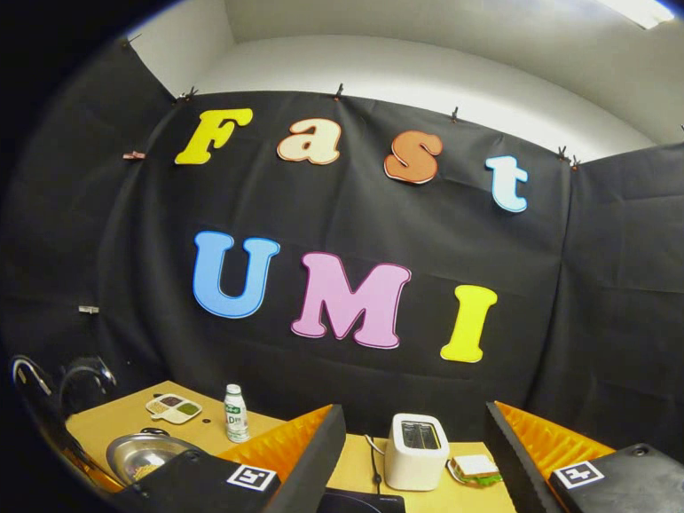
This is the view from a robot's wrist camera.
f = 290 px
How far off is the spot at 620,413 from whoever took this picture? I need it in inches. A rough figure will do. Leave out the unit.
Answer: 16
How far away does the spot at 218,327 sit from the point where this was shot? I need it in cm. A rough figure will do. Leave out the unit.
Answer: 96
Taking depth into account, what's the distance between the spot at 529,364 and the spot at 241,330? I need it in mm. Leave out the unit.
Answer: 1097
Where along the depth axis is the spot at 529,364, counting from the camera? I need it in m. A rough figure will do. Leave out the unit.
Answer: 0.85
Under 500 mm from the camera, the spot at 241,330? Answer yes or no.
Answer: no
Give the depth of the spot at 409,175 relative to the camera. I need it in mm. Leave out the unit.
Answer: 1033
